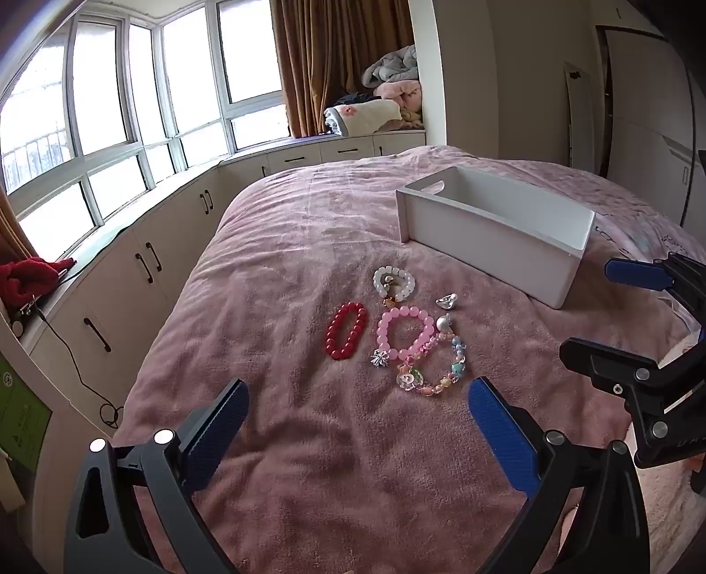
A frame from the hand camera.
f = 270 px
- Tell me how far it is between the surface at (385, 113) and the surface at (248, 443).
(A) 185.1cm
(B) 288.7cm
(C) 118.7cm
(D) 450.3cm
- A
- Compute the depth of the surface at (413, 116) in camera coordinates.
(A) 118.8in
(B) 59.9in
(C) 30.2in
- B
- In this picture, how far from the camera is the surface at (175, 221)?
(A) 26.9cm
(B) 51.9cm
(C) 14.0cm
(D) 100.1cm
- D
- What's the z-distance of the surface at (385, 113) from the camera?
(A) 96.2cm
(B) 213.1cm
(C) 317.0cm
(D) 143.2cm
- D
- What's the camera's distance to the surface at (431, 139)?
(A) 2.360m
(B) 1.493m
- B
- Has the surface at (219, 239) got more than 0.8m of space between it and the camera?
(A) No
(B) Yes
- A
